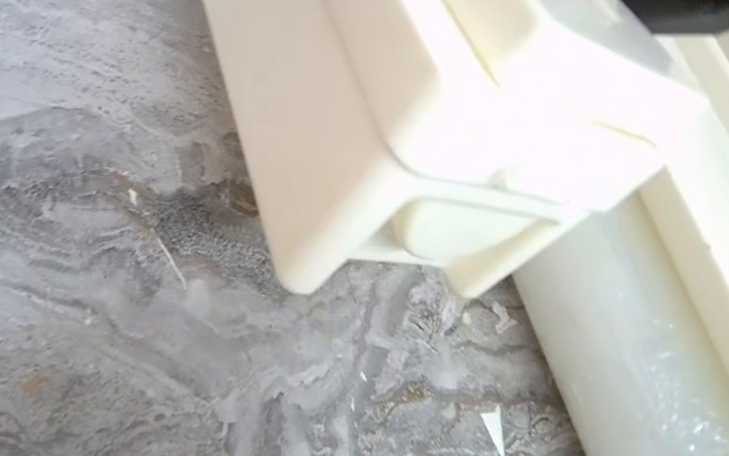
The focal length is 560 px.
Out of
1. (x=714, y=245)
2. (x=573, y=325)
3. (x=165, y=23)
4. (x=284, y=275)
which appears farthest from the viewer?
(x=165, y=23)

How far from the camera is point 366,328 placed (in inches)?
9.64

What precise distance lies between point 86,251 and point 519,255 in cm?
16.6

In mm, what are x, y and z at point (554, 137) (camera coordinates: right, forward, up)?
(44, 135, 20)

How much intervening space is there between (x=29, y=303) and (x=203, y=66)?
131 mm

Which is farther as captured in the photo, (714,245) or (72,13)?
(72,13)

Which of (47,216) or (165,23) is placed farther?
(165,23)

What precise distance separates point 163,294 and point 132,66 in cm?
10.9

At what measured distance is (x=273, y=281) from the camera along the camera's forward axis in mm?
240

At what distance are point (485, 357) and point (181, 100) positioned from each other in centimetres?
18.0

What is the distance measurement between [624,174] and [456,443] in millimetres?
130

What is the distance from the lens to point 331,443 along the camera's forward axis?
22.1cm

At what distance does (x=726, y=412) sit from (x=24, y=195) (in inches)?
10.73

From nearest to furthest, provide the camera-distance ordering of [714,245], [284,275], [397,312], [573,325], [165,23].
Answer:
[284,275]
[714,245]
[573,325]
[397,312]
[165,23]

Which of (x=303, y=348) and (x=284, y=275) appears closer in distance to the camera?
(x=284, y=275)

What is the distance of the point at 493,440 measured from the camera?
0.243m

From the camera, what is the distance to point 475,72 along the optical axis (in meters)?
0.113

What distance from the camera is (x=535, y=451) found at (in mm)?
247

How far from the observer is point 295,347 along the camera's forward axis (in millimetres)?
232

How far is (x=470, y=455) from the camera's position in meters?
0.237

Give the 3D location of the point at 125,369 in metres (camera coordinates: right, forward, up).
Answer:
(-0.092, 0.208, -0.050)

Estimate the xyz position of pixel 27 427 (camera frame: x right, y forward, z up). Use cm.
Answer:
(-11.9, 19.0, -6.6)

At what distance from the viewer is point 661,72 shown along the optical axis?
140 mm
